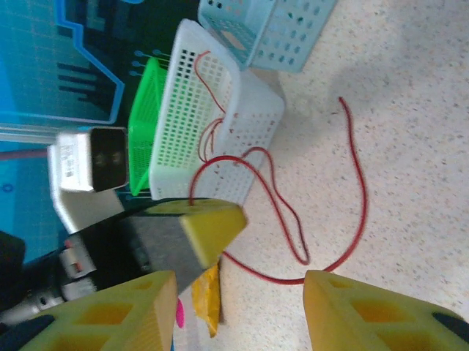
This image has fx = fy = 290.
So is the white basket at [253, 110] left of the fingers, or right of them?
Right

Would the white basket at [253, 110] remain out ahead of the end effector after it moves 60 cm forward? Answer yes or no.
No

